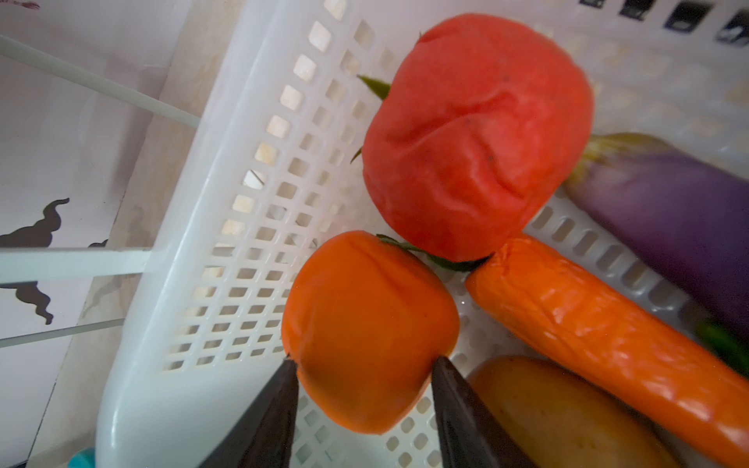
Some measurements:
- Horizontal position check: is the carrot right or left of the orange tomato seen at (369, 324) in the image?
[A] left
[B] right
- [B]
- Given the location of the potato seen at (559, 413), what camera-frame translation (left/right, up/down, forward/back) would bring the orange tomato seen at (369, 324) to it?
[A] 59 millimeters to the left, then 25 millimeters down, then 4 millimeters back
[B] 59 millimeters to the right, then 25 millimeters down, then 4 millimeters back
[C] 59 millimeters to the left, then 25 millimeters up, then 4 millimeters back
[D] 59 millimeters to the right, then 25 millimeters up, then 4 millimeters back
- [B]
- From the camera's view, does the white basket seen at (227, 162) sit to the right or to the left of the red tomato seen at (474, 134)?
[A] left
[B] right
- [A]
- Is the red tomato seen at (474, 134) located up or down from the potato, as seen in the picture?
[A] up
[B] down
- [A]
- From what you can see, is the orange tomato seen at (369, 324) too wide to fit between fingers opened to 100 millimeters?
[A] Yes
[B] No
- [B]
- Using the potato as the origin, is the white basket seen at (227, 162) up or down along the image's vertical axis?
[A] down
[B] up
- [B]
